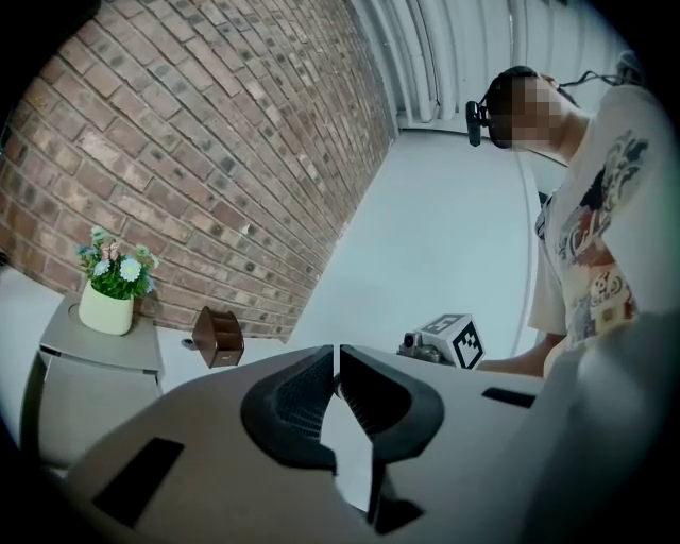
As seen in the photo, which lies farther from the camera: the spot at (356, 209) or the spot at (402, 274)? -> spot at (356, 209)
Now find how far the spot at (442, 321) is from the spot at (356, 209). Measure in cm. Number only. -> 95.4
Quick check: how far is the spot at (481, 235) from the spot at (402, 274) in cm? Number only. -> 50.5
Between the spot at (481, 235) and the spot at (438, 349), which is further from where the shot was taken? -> spot at (481, 235)
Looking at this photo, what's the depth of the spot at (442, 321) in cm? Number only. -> 20.6
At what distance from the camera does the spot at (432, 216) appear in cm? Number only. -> 83.4
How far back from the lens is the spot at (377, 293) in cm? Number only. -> 80.3
